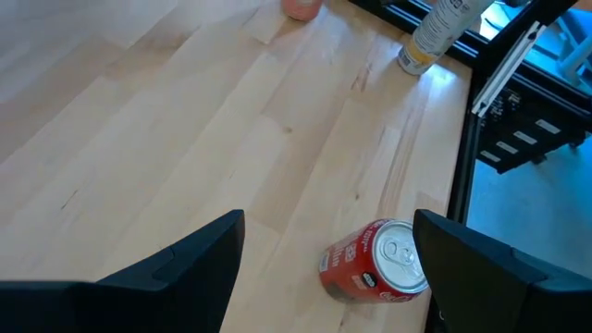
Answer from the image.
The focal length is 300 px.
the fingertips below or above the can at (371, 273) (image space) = above
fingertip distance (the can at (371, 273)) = 0.13 m
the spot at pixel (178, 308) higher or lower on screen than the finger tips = lower
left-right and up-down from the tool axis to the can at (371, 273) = right 0.04 m, then down 0.09 m
